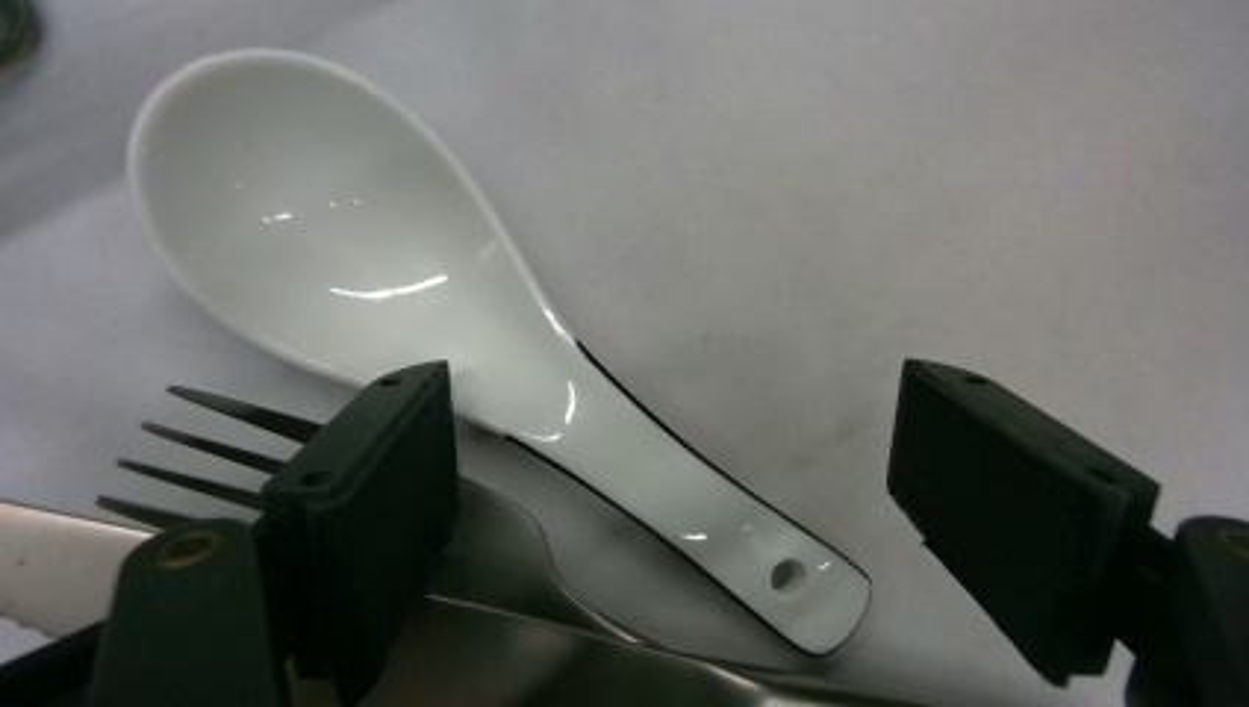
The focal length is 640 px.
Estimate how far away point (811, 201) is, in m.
0.12
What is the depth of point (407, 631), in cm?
7.9
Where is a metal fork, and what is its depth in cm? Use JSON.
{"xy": [222, 443], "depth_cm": 10.4}
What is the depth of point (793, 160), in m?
0.12
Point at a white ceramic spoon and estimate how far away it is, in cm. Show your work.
Position in the image: (325, 240)
Edge pixels: (157, 91), (843, 639)
Span in the image = √((843 - 157)² + (639 - 91)²) = 878 px
Actual span ≈ 13.4 cm
Depth = focal length · actual span / span in the image = 640 · 13.4 / 878 = 9.8 cm
